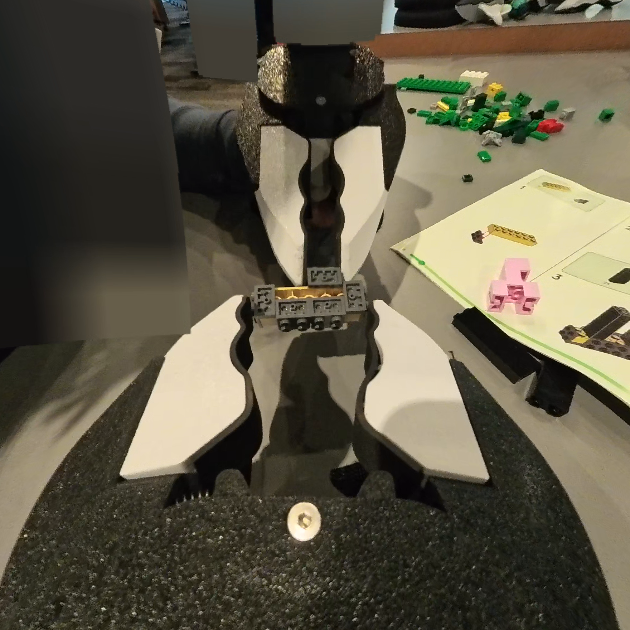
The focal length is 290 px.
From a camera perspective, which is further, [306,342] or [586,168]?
[586,168]

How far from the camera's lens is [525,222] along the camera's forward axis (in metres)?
0.24

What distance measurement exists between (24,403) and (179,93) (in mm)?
3182

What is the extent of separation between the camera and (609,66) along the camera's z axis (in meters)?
0.40

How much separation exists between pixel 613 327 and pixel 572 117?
30.5 centimetres

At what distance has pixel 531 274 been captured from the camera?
20.7cm

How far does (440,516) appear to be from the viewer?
0.05 meters

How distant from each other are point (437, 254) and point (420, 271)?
23mm

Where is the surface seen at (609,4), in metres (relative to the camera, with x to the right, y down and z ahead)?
(0.439, -0.462, 0.455)

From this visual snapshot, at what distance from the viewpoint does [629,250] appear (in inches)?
8.07

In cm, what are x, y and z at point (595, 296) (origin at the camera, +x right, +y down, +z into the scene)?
(17.3, -1.1, 18.2)

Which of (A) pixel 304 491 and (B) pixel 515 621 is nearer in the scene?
(B) pixel 515 621

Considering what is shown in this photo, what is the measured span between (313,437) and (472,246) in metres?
0.19

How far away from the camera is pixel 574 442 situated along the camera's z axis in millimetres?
143

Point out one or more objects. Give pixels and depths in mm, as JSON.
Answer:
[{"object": "lego assembly", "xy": [309, 304], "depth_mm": 134}, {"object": "instruction booklet", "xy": [558, 246], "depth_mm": 220}]

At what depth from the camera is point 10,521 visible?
0.465 ft

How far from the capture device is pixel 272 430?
159 mm

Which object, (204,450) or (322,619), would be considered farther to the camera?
(204,450)
